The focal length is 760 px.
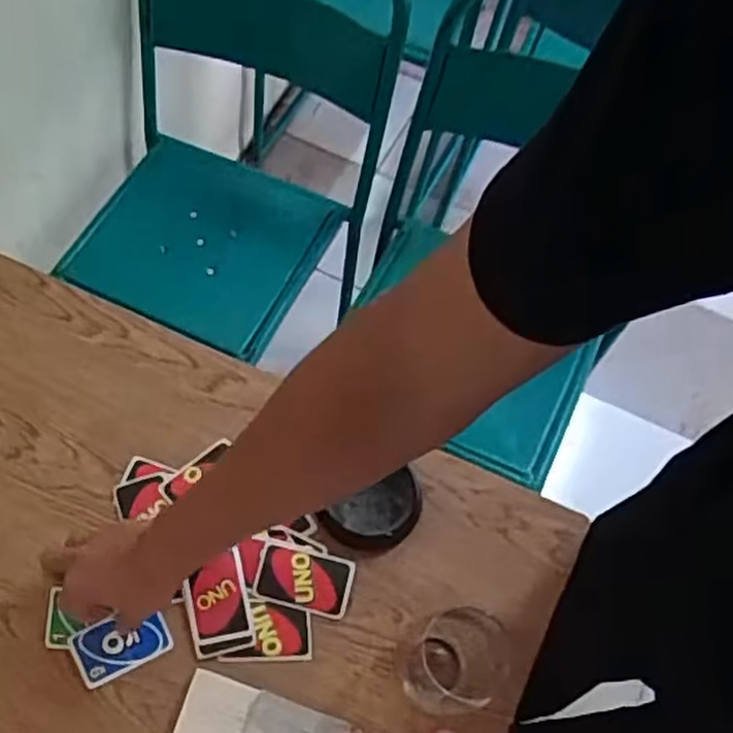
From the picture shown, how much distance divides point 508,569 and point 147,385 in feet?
1.27

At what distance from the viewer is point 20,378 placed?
0.72 m

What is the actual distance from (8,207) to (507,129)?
33.75 inches

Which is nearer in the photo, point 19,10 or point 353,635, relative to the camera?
point 353,635

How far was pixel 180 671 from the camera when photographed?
617 millimetres

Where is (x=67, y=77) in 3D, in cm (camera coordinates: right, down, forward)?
(-45.7, -43.4, 114.5)

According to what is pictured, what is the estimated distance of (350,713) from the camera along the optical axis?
2.062 feet

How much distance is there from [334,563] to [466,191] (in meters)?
1.26

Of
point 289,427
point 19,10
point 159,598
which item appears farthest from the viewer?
point 19,10

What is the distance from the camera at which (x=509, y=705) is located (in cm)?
65.1

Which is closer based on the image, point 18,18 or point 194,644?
point 194,644

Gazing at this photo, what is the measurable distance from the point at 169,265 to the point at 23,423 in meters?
0.46

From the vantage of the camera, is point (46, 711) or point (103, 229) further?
point (103, 229)

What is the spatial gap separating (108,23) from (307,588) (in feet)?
2.72

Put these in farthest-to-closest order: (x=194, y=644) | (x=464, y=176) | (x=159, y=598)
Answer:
(x=464, y=176), (x=194, y=644), (x=159, y=598)

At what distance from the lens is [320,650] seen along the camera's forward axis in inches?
25.60

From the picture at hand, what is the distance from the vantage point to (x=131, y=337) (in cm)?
75.5

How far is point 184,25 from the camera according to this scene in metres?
1.06

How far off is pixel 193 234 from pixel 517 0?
568 millimetres

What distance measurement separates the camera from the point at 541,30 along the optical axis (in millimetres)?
1302

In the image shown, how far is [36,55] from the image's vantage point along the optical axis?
110.9 centimetres

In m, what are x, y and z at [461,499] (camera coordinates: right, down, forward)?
(0.085, 0.128, 0.730)

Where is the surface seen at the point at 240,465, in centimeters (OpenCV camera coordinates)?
(-7.8, 6.1, 45.4)
